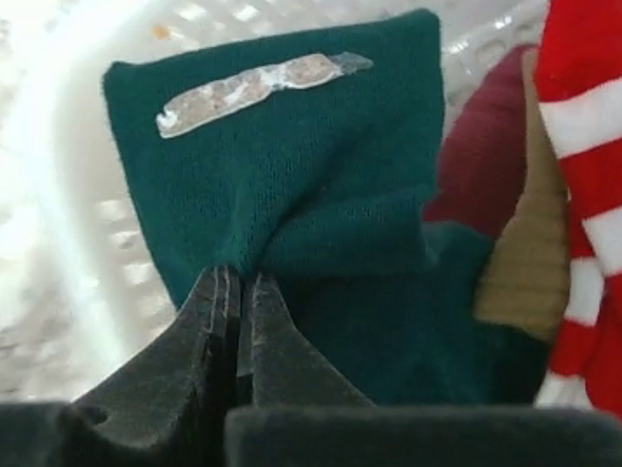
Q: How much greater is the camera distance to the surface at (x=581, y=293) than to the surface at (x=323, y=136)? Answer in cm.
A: 3.7 cm
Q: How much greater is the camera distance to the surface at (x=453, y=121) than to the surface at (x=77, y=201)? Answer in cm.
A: 6.0 cm
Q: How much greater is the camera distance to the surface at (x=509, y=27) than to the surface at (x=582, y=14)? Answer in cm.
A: 5.9 cm
